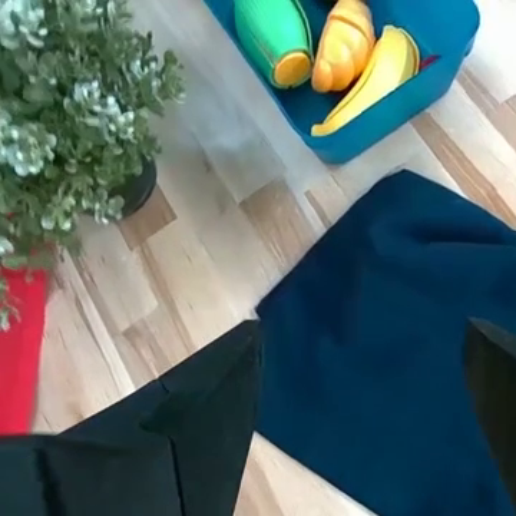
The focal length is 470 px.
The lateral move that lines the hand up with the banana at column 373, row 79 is 0.8 inches to the right.
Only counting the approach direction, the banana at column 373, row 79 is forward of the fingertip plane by 9.2 inches.
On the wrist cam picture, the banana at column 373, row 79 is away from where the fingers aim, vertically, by 2.3 inches up.
